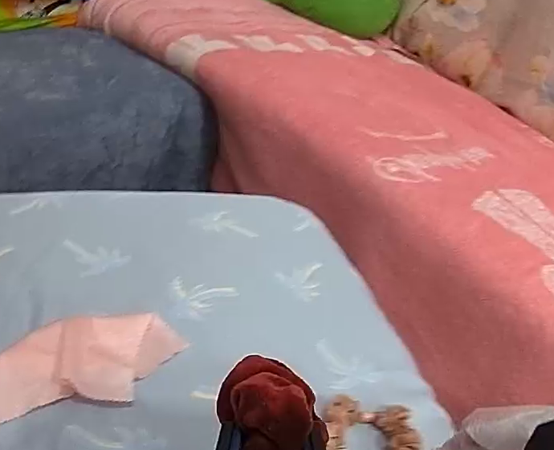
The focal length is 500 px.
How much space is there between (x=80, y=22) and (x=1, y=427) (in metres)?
0.865

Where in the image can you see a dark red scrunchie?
(270, 422)

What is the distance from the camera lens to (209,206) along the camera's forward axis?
453 mm

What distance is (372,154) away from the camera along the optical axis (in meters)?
0.547

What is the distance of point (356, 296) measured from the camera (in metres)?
0.409

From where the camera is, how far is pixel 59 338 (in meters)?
0.272

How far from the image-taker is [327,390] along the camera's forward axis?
317 millimetres

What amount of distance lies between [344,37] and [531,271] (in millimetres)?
742

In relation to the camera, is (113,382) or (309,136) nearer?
(113,382)

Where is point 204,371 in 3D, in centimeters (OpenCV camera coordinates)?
(-4.6, 9.2, 30.0)

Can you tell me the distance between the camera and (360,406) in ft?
1.013

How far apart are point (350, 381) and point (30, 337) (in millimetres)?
215

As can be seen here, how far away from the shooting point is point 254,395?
11.0cm

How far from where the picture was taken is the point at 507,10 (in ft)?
3.106

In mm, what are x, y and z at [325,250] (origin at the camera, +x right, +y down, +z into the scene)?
(44, 23, 451)

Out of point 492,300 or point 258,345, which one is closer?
point 258,345

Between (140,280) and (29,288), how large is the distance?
8.2cm

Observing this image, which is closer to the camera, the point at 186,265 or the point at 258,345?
the point at 258,345
